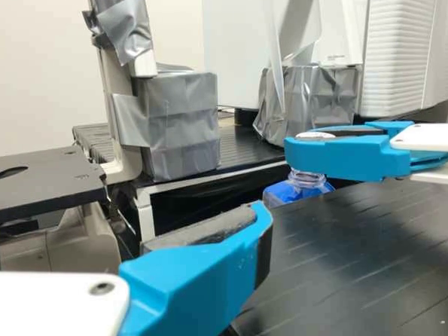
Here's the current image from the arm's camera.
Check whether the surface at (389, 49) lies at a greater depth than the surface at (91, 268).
Yep
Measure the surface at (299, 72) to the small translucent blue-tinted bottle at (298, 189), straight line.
164 mm
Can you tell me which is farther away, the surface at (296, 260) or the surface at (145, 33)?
The surface at (145, 33)
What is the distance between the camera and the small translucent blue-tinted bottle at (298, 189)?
347 mm
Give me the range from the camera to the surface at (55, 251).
317 mm
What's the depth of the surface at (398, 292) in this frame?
176 mm
